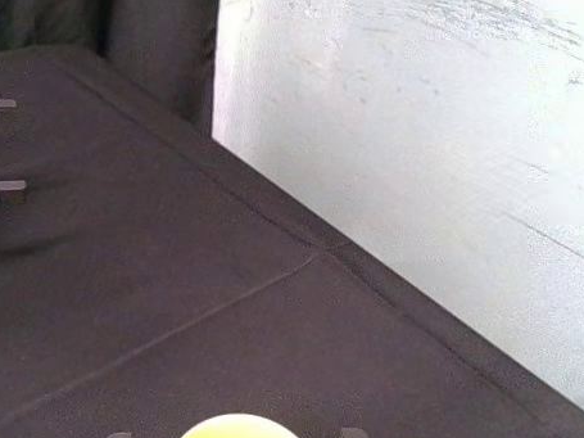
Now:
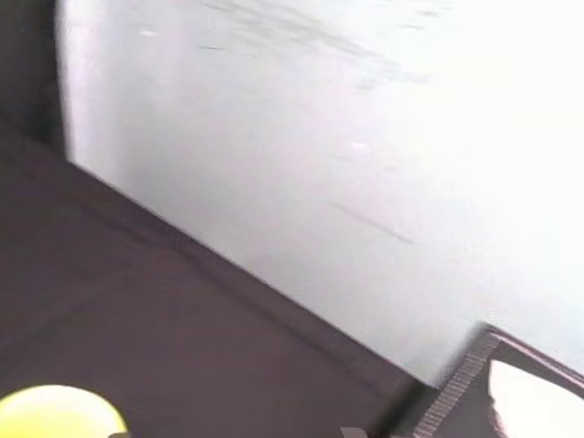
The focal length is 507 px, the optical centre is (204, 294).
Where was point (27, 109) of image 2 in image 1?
[176, 89]
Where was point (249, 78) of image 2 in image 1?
[423, 66]
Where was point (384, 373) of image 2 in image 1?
[580, 428]
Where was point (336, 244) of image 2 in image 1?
[502, 258]
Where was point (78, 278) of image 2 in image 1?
[232, 274]
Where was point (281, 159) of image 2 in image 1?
[448, 158]
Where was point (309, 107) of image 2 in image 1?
[495, 101]
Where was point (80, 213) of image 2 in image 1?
[233, 204]
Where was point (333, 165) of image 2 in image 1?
[513, 169]
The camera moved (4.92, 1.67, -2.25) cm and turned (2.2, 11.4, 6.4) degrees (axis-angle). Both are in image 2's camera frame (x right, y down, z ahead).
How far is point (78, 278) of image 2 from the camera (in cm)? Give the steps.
Same point in image 1: (232, 274)
Lens distortion: small
Corrected for the turn = (232, 274) rotated by (-2.2, -11.4, -6.4) degrees = (129, 296)
Disparity in x = 129 - 78 = 51 px
Pixels from centre = 129 - 204 = -75 px
Depth = (focal length * move right - pixels from centre * move ahead) / disparity = (507 * 4.92 - (-75) * (-2.25)) / 51 = (2494.44 - 168.75) / 51 = 2325.69 / 51 = 45.6 cm
